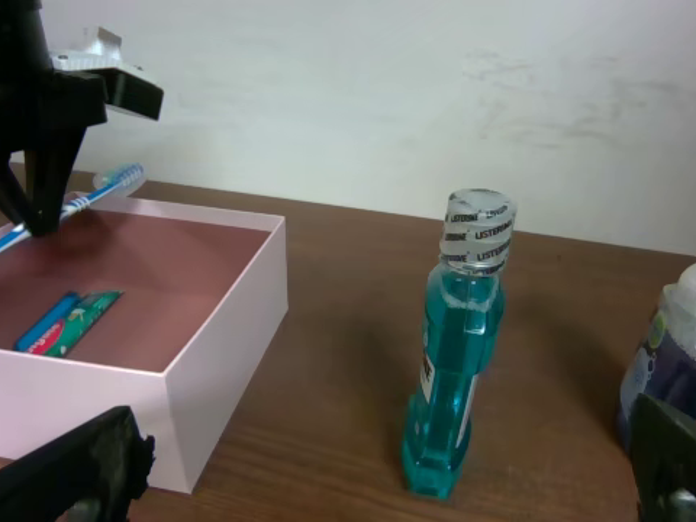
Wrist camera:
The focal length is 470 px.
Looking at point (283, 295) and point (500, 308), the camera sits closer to point (500, 308).
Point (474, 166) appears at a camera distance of five hundred eighty-one millimetres.
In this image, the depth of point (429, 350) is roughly two hundred twenty-four millimetres.
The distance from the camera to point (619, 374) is three hundred seventy-two millimetres.
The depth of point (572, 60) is five hundred millimetres.
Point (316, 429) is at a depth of three hundred sixteen millimetres.
